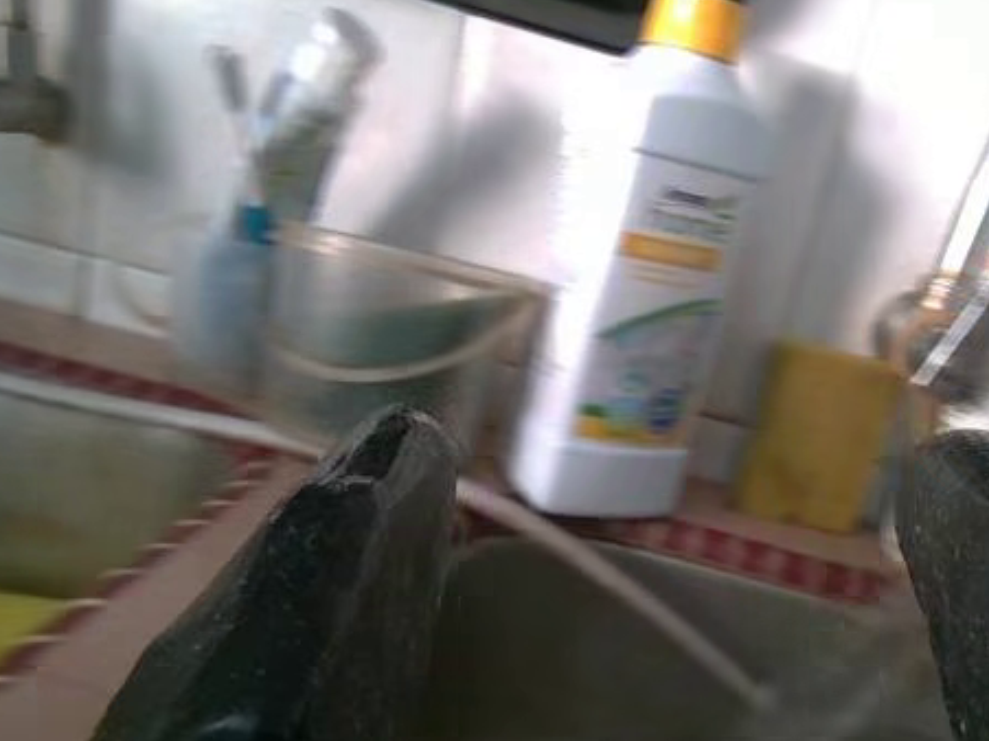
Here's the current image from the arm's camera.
required jaw opening for the yellow sponge at (830, 400) = 0.064 metres.
distance from camera to the yellow sponge at (830, 400) = 0.440 metres.
